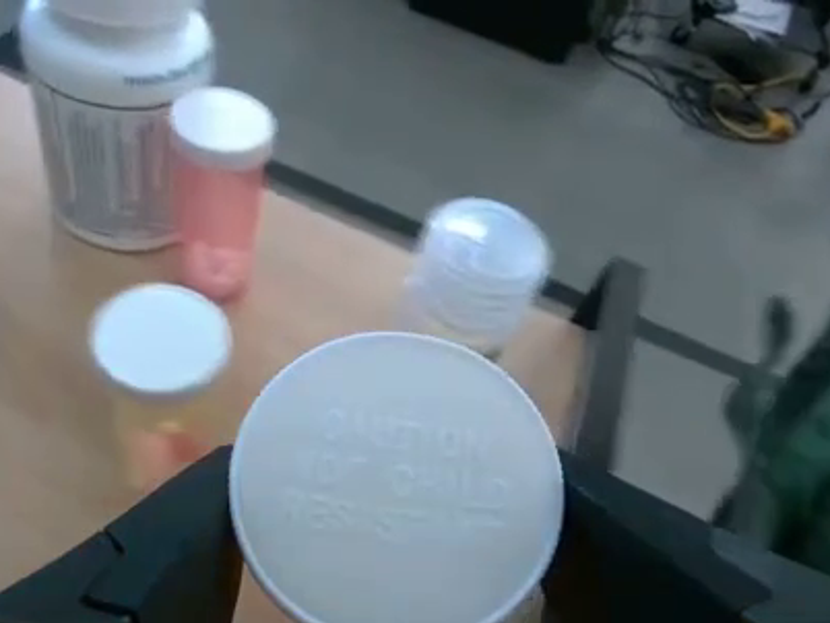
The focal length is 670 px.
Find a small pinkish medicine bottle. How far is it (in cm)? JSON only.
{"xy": [221, 122], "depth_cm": 17.3}
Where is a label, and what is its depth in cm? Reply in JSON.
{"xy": [106, 141], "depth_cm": 18.2}
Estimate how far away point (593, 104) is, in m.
2.188
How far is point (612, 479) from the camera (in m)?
0.092
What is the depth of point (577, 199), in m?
1.890
